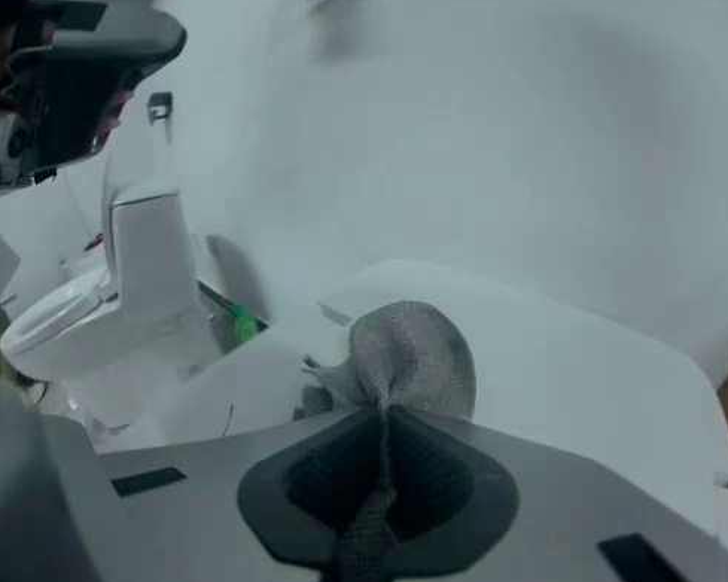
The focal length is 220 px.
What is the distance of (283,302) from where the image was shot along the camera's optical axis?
0.707m

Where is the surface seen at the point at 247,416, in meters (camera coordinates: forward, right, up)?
(0.121, -0.072, -0.076)

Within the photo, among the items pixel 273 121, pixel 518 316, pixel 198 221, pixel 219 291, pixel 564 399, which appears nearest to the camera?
pixel 564 399

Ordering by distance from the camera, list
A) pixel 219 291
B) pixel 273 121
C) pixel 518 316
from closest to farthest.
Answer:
pixel 518 316
pixel 273 121
pixel 219 291

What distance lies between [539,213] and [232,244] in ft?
2.930

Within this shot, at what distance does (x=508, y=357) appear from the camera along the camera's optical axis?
0.480ft

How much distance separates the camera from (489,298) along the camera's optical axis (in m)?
0.218

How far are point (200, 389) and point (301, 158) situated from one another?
46.0 centimetres

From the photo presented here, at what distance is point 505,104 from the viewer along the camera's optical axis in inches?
7.96

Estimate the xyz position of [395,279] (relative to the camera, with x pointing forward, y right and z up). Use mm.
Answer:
(256, 36, 14)

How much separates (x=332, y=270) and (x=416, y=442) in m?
0.454

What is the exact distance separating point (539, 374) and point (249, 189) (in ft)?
2.400

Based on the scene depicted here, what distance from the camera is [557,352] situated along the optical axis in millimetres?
145

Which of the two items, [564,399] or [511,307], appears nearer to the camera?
[564,399]

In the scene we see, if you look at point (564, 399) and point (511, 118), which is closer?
point (564, 399)

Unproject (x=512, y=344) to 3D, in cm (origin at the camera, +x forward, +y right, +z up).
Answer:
(15.8, 12.0, -4.4)

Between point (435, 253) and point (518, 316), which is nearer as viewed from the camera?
point (518, 316)

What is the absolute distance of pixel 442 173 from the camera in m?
0.290

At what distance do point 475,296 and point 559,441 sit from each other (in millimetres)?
158

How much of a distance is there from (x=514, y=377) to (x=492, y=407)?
33 millimetres

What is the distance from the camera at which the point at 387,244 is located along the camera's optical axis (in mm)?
395

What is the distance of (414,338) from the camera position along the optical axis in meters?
0.122

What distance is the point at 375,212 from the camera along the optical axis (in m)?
0.384
